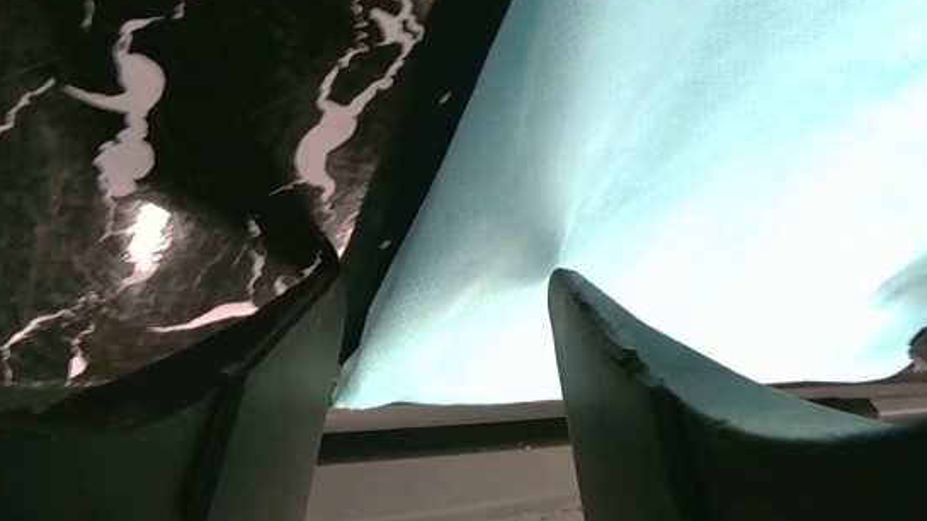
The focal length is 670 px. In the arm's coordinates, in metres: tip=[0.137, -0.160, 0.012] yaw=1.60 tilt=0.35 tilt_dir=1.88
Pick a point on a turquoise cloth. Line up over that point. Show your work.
Turquoise cloth: pixel (727, 120)
Going straight down, the gripper lands at: (439, 288)
Offset right in the picture ~ 0.061 m
Offset up in the picture ~ 0.034 m
Picture right, in the arm's axes = (cos(yaw), sin(yaw)) = (cos(1.60), sin(1.60)) = (-0.029, 1.000)
Picture up, in the arm's axes = (-sin(yaw), cos(yaw)) = (-1.000, -0.029)
Move = offset right * picture right + offset up * picture up = 0.061 * (-0.029, 1.000) + 0.034 * (-1.000, -0.029) = (-0.036, 0.060) m
Goal = tip + move = (0.137, -0.160) + (-0.036, 0.060) = (0.101, -0.100) m
Length of the move = sqrt((-0.036)**2 + 0.060**2) = 0.070 m
Lined up to begin with (within 0.02 m)? 0.070 >= 0.02, so no
